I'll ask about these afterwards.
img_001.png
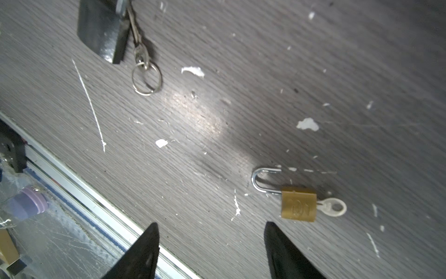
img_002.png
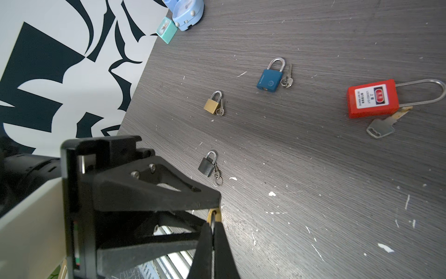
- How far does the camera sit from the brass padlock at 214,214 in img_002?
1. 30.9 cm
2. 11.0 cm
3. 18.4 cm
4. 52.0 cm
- 2.
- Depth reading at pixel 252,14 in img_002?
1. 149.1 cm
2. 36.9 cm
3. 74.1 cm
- 2.
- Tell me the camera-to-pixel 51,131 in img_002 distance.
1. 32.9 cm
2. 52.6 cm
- 2.
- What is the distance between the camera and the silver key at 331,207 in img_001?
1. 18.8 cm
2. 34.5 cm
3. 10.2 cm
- 3.
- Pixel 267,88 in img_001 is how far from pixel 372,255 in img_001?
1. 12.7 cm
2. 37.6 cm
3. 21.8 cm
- 1.
